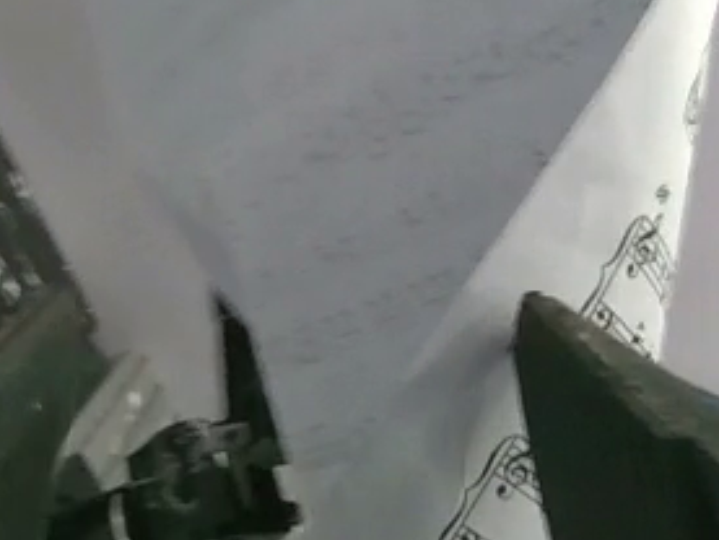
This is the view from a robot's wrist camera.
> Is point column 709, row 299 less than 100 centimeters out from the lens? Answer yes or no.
yes
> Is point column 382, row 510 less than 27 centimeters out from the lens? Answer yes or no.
yes
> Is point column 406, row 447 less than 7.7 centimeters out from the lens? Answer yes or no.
no
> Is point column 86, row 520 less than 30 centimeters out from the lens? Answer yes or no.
no
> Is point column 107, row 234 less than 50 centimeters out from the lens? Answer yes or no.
no
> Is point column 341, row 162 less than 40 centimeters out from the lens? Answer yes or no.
yes
